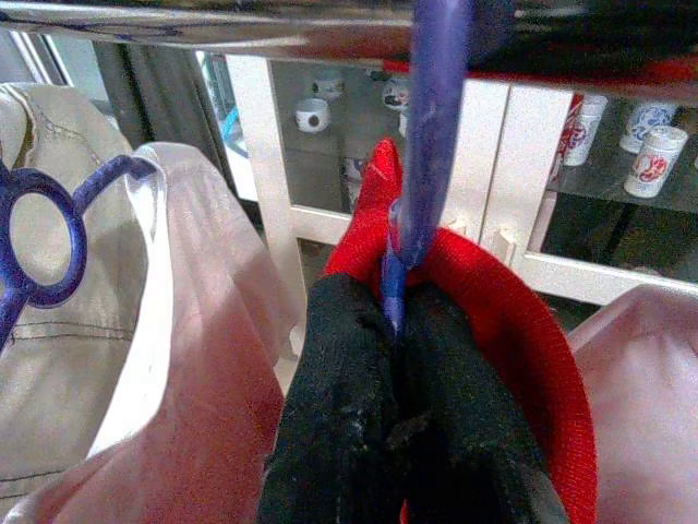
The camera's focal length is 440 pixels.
**Question:** Which one's nearer, the spot at (384, 274) or the spot at (14, 132)?
**Answer:** spot at (384, 274)

**Question:** Find the depth of the spot at (23, 408). Give it in mm. A rough figure will do.
**Answer:** 305

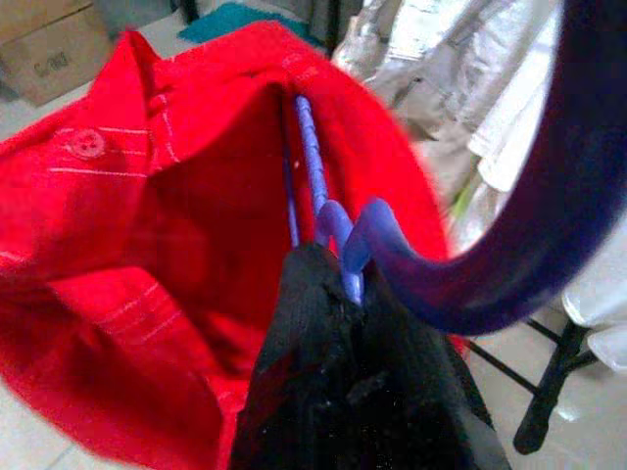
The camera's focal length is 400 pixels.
**Question:** Which one's nearer, the hook seen at (550, 224) or the spot at (313, 95)?
**Answer:** hook seen at (550, 224)

**Question:** Find the depth of the spot at (226, 121). Give it in mm. A rough figure will do.
**Answer:** 155

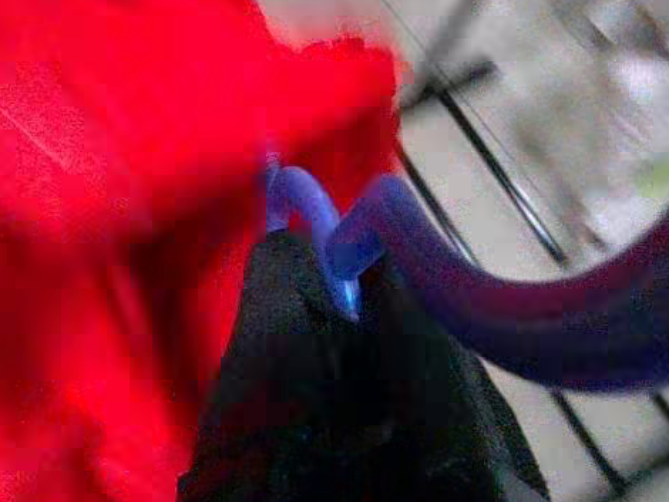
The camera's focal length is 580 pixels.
**Question:** Which one's nearer, the spot at (385, 347) or the spot at (518, 206)?
**Answer:** spot at (385, 347)

**Question:** Find the depth of the spot at (483, 339). Give it in mm. A rough figure will do.
**Answer:** 65

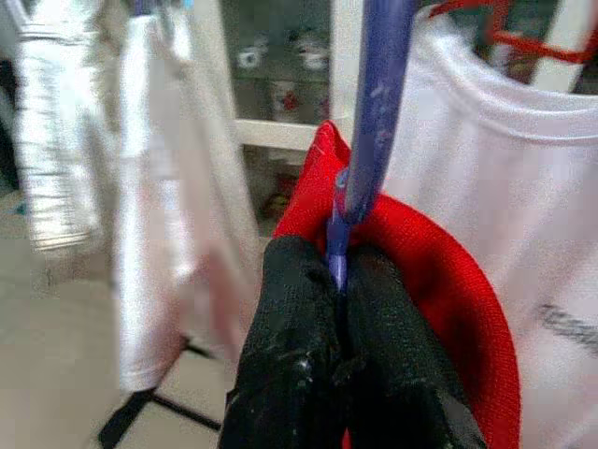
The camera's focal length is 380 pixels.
**Question:** Which one's nearer, the spot at (446, 235) or the spot at (359, 181)?
**Answer:** spot at (359, 181)

**Question:** Find the depth of the spot at (312, 197). Give it in mm. A rough figure will do.
**Answer:** 95

